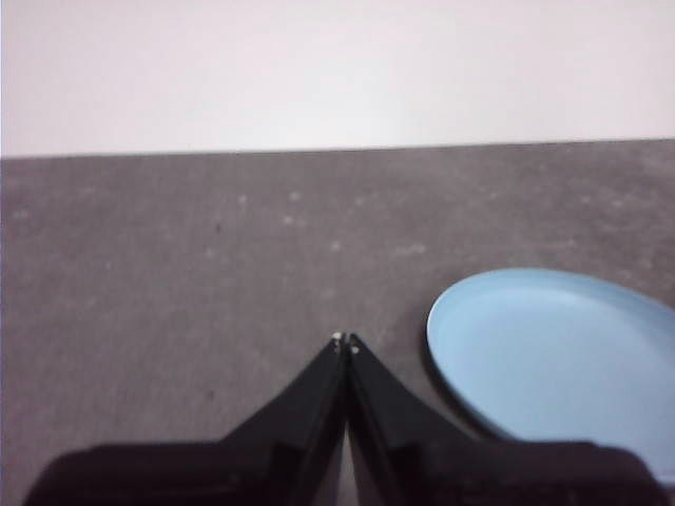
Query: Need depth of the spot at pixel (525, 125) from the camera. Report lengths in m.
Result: Approximately 0.873 m
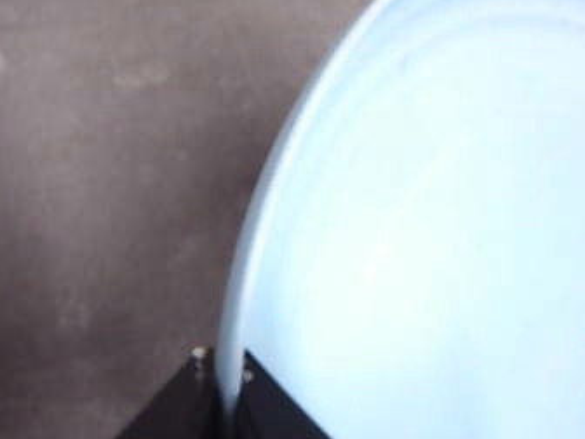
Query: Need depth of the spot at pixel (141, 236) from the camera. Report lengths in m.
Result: Approximately 0.386 m
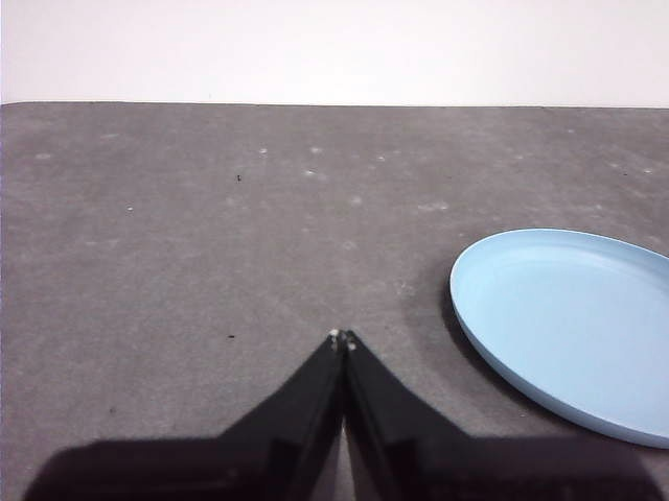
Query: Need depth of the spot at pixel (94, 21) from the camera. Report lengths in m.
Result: Approximately 0.660 m
